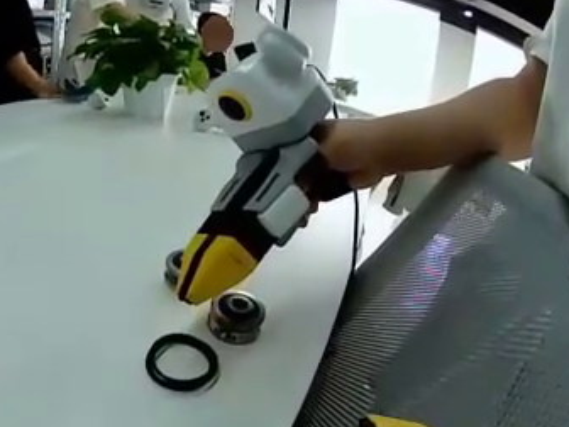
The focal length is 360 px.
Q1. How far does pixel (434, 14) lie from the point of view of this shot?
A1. Around 464.3 cm

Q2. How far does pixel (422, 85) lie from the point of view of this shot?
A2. Around 501.4 cm

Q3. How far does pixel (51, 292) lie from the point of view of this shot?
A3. Around 22.9 cm

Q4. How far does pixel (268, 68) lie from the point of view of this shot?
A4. Around 23.4 cm

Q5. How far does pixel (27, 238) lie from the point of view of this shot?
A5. Around 28.4 cm

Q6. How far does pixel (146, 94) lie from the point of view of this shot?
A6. Around 84.8 cm

